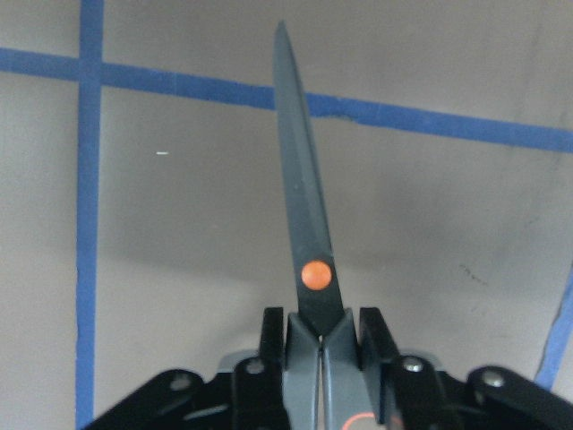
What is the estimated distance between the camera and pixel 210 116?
190mm

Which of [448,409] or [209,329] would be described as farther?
[209,329]

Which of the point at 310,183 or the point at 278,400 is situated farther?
the point at 310,183

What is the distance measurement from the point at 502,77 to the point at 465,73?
17 mm

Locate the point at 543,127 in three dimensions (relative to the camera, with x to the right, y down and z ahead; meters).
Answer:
(0.117, -0.040, 0.191)

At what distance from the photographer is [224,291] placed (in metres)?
0.207

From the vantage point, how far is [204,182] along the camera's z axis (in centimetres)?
19.6

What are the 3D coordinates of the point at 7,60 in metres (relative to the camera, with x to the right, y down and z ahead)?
(-0.128, -0.070, 0.187)

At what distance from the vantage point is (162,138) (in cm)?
19.2

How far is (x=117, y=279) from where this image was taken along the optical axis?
206mm

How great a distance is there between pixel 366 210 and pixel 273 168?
49mm

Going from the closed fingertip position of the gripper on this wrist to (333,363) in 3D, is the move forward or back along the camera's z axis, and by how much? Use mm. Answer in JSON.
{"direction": "back", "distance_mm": 21}

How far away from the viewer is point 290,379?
13.9cm

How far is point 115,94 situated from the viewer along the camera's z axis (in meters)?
0.189

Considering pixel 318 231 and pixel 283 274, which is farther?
pixel 283 274

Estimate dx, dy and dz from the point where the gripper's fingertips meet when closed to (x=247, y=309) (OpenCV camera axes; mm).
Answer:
(-33, -10, 48)

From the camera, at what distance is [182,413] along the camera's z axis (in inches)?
3.92

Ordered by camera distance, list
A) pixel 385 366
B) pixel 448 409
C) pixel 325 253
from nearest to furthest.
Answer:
pixel 448 409, pixel 385 366, pixel 325 253

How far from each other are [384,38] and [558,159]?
0.327 ft

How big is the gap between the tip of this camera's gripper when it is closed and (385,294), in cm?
6.1

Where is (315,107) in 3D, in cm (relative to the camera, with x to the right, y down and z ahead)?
(1.1, -4.8, 18.8)

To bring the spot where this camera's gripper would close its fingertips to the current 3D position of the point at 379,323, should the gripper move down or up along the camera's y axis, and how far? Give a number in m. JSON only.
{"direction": "up", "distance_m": 0.020}

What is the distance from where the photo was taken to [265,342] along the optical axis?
0.133 metres

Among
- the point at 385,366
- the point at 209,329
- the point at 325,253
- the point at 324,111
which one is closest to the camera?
the point at 385,366

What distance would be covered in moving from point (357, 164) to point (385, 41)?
5.5 centimetres

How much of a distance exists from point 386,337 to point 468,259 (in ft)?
0.293

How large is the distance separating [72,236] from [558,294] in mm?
242
